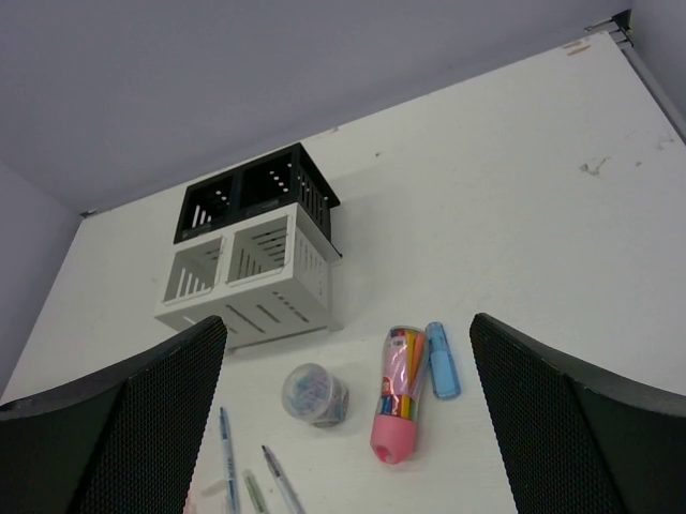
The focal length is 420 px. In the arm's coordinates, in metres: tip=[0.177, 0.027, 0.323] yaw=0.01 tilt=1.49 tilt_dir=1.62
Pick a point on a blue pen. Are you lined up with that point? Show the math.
Blue pen: pixel (232, 492)
Going straight down, the gripper lands at: (494, 458)
Error right in the picture ≈ -0.289 m
Error up in the picture ≈ -0.018 m
Picture right, in the arm's axes = (cos(yaw), sin(yaw)) = (cos(0.01), sin(0.01)) = (1.000, 0.010)
Picture up, in the arm's axes = (-sin(yaw), cos(yaw)) = (-0.010, 1.000)
Move = error right × picture right + error up × picture up = -0.289 × (1.000, 0.010) + (-0.018) × (-0.010, 1.000) = (-0.289, -0.021) m
New position = tip + move = (0.177, 0.027) + (-0.289, -0.021) = (-0.112, 0.006) m
Length of the move = √((-0.289)² + (-0.021)²) = 0.290 m
Lined up (within 0.02 m)? 0.290 ≥ 0.02, so no
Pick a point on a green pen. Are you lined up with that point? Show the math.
Green pen: pixel (253, 482)
Going straight down, the gripper lands at: (494, 458)
Error right in the picture ≈ -0.264 m
Error up in the picture ≈ -0.008 m
Picture right, in the arm's axes = (cos(yaw), sin(yaw)) = (cos(0.01), sin(0.01)) = (1.000, 0.010)
Picture up, in the arm's axes = (-sin(yaw), cos(yaw)) = (-0.010, 1.000)
Move = error right × picture right + error up × picture up = -0.264 × (1.000, 0.010) + (-0.008) × (-0.010, 1.000) = (-0.264, -0.011) m
New position = tip + move = (0.177, 0.027) + (-0.264, -0.011) = (-0.087, 0.016) m
Length of the move = √((-0.264)² + (-0.011)²) = 0.264 m
Lined up (within 0.02 m)? 0.264 ≥ 0.02, so no
